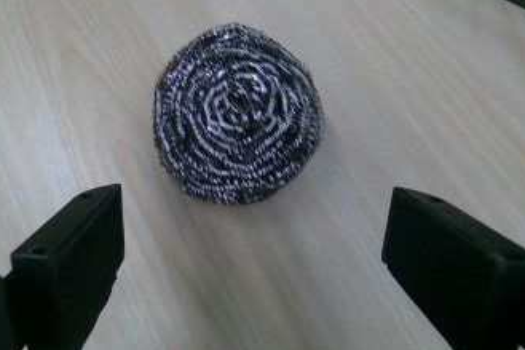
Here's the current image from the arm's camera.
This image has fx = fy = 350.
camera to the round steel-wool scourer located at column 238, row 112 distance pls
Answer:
0.113 m
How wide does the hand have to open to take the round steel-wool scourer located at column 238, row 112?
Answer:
0.058 m
